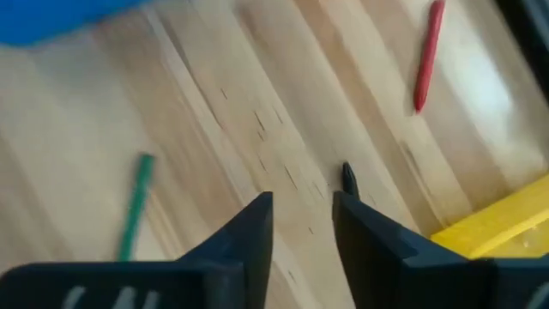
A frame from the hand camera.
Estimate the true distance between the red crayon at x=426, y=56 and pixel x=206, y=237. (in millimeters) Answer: About 202 millimeters.
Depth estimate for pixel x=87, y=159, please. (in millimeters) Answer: About 177 millimeters.
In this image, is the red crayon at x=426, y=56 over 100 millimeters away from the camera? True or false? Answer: True.
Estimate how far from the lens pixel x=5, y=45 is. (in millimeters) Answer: About 171 millimeters.
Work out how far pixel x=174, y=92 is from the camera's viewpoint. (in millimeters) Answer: About 184 millimeters.
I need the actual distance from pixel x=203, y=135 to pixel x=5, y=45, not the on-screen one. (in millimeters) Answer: About 132 millimeters.
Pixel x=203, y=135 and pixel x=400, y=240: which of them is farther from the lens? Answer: Pixel x=203, y=135.
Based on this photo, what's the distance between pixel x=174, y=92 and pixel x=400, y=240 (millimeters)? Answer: About 165 millimeters.
